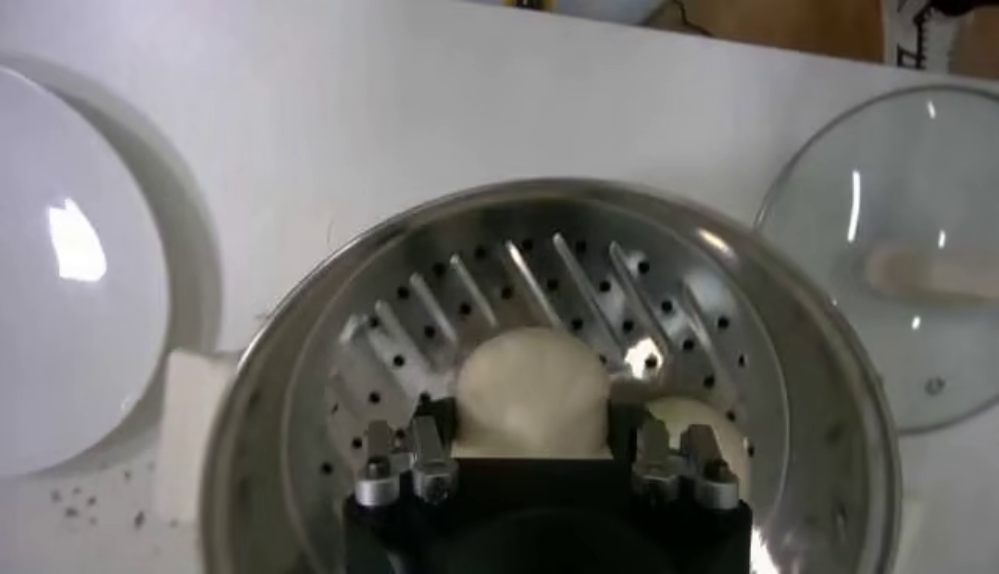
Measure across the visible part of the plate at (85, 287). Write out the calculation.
Real size: about 25.3 cm
Edge pixels: (84, 120), (84, 449)
Size in pixels = 449 - 120 = 329 px
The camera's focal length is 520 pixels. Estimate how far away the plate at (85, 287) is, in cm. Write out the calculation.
Depth = focal length * real size / size in pixels = 520 * 25.3 / 329 = 40.0 cm
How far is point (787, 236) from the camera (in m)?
0.423
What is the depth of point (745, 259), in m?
0.224
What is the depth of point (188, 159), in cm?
39.5
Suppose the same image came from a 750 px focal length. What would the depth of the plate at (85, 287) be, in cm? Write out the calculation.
Depth = focal length * real size / size in pixels = 750 * 25.3 / 329 = 57.7 cm
